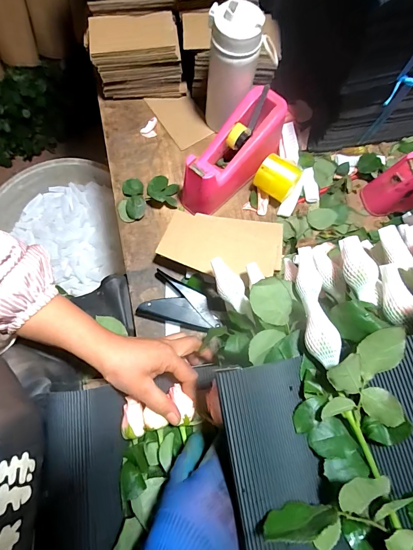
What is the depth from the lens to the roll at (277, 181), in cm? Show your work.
Edges: (288, 160), (266, 194)
Physical span across the line of sight ≈ 6.7 cm
Span in pixels = √((288 − 266)² + (194 − 160)²) = 40 px
Focal length ≈ 310 px
Depth = focal length × physical span ÷ span in pixels = 310 × 6.7 ÷ 40 = 51.9 cm
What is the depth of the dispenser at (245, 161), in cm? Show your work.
Edges: (284, 99), (183, 207)
Physical span across the line of sight ≈ 23.5 cm
Span in pixels = √((284 − 183)² + (207 − 99)²) = 148 px
Depth = focal length × physical span ÷ span in pixels = 310 × 23.5 ÷ 148 = 49.2 cm
